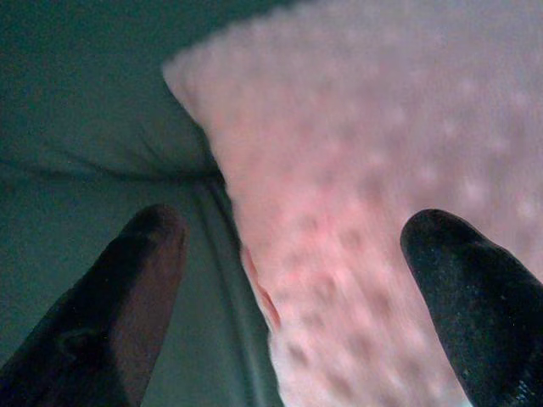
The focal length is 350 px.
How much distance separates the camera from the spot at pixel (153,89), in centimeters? 25.2 centimeters from the camera.
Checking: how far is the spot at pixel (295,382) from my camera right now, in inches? Close to 5.8 inches.
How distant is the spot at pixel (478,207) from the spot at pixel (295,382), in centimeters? They're about 10.3 centimeters apart.
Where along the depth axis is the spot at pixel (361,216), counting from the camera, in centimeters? That's 13.2 centimeters.
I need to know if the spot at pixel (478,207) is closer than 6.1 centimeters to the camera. No
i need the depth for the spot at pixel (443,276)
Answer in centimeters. 8.2 centimeters or so.
